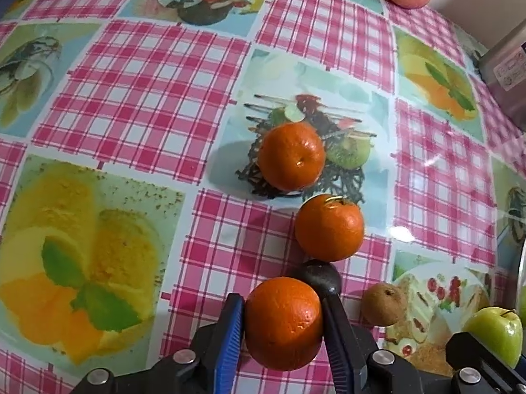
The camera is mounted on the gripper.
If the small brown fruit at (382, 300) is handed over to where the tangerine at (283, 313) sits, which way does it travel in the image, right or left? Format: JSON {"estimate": "left"}
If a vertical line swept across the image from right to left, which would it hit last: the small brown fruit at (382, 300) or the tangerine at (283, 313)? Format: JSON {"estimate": "the tangerine"}
